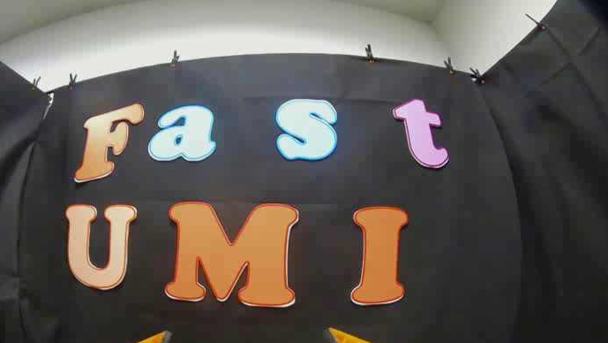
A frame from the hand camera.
Query: Which one is closer up, the spot at <131, 270> or the spot at <279, 35>?
Result: spot at <131, 270>
Query: Out of the spot at <315, 254> and the spot at <61, 38>, which one is the farther away?
Result: spot at <61, 38>
Query: The spot at <61, 38> from the spot at <241, 64>, distance? In cm, please. A rough figure will do. Leave out the unit.
Result: 157
Query: What's the depth of the spot at <373, 34> in this frame? In cm, please. A rough figure will do. Leave out the unit.
Result: 129
Query: Checking: how far is the spot at <341, 277> from the spot at <373, 34>? In cm, please. A rough figure will do. Leave out the unit.
Result: 128
Query: Which is at a greater distance from the camera, the spot at <341, 277> or the spot at <241, 64>?
Result: spot at <241, 64>
